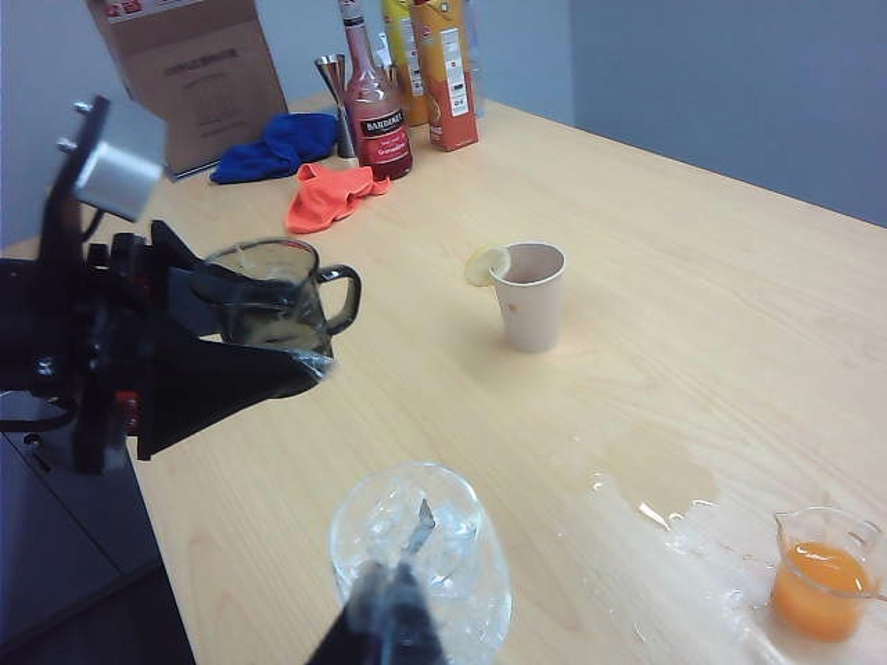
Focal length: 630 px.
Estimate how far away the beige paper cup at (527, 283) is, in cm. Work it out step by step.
Real span ≈ 10.8 cm
Edge pixels: (523, 350), (531, 241)
Apparent span = √((531 − 523)² + (350 − 241)²) = 109 px
Depth = focal length × real span ÷ apparent span = 630 × 10.8 ÷ 109 = 62.4 cm
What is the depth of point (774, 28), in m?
1.732
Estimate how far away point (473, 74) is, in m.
1.075
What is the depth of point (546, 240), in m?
0.802
